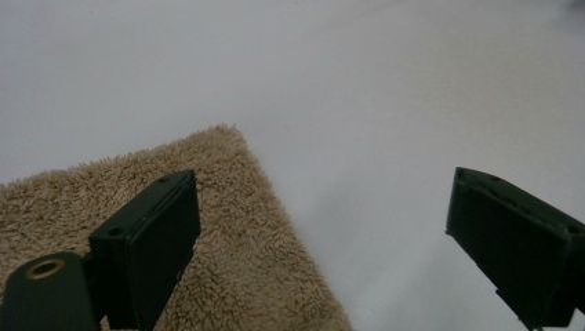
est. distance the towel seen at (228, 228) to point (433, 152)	0.133 m
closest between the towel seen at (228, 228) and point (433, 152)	The towel seen at (228, 228)
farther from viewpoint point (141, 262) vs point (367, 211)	Point (367, 211)
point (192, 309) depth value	0.121 m
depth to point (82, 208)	0.119 m
